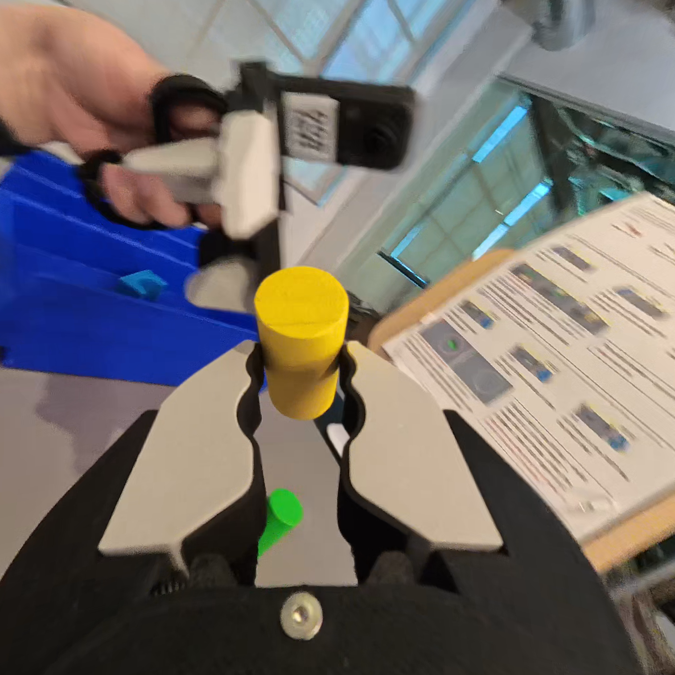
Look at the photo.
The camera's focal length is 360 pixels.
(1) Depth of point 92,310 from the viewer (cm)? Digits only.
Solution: 25.3
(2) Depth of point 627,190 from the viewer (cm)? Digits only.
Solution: 388.4
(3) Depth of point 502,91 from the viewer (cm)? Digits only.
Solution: 328.9
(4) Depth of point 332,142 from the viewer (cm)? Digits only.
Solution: 24.0
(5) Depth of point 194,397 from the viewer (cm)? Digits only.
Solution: 9.4
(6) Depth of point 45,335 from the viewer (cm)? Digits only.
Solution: 25.0
